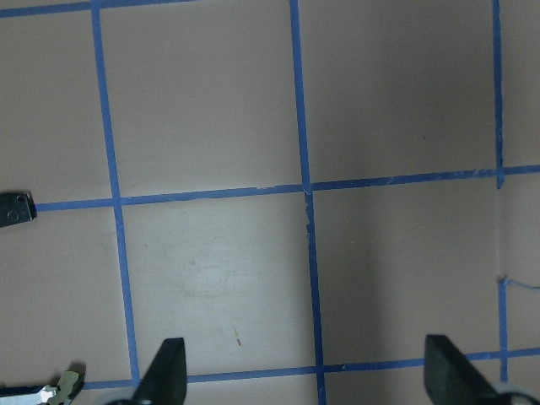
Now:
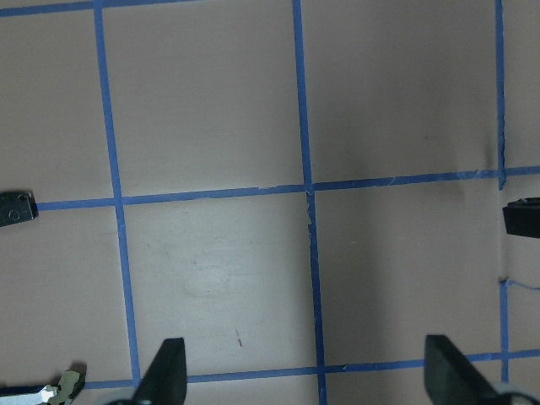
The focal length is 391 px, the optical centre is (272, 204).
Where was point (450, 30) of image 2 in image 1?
[447, 30]
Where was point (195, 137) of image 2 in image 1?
[193, 137]
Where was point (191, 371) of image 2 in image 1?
[191, 371]
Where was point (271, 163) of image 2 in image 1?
[269, 163]
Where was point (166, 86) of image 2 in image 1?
[164, 86]
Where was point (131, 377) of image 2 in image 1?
[130, 377]
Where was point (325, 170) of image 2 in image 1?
[323, 169]
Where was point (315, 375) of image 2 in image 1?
[314, 375]
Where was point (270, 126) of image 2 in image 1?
[268, 126]
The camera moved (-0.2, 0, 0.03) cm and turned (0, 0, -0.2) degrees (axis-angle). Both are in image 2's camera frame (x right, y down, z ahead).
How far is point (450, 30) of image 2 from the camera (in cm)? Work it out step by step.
Match in image 1: (447, 30)
Lens distortion: small
Without the rotation = (447, 30) rotated by (0, 0, 0.2) degrees = (448, 31)
Disparity in x = 448 − 450 = -2 px, too small to triangulate
Depth ≈ 47.7 cm
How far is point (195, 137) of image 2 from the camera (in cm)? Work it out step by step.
Match in image 1: (193, 137)
Lens distortion: small
Without the rotation = (193, 137) rotated by (0, 0, 0.2) degrees = (193, 137)
Disparity in x = 193 − 195 = -2 px, too small to triangulate
Depth ≈ 48.8 cm
